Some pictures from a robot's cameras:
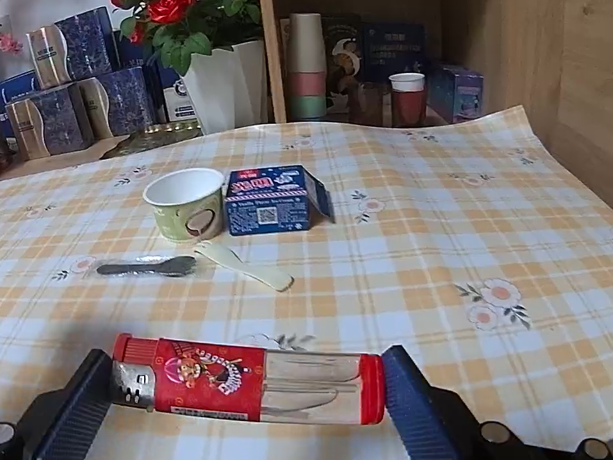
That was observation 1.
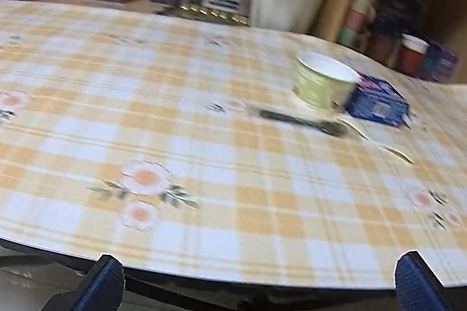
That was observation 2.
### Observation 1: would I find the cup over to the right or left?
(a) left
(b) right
a

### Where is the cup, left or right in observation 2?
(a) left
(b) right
b

